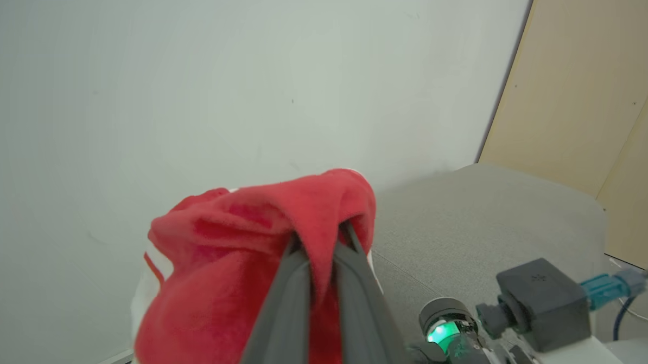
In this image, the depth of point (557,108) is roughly 115.3 cm.
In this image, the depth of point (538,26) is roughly 114.1 cm.
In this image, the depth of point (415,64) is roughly 89.7 cm.
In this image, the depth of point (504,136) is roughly 130.9 cm.
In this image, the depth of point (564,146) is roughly 116.0 cm.
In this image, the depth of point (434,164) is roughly 128.7 cm.
